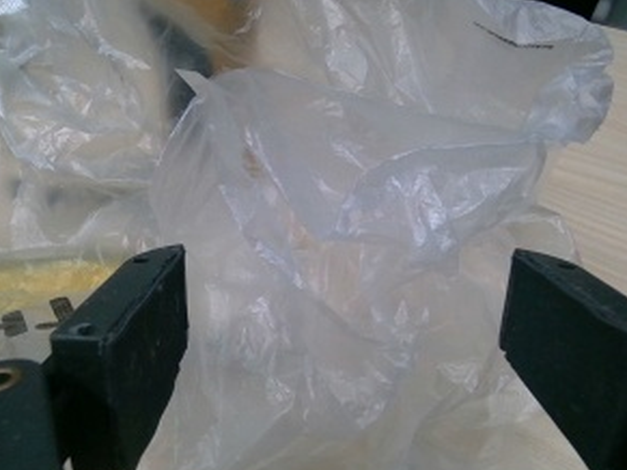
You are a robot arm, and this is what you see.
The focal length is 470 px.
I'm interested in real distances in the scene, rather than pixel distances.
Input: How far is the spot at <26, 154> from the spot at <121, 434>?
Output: 6.9 inches
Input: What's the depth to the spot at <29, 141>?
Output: 7.9 inches
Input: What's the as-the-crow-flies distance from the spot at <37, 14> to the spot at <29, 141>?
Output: 2.3 inches
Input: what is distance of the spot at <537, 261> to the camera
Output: 3.5 inches
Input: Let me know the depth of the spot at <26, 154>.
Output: 7.8 inches
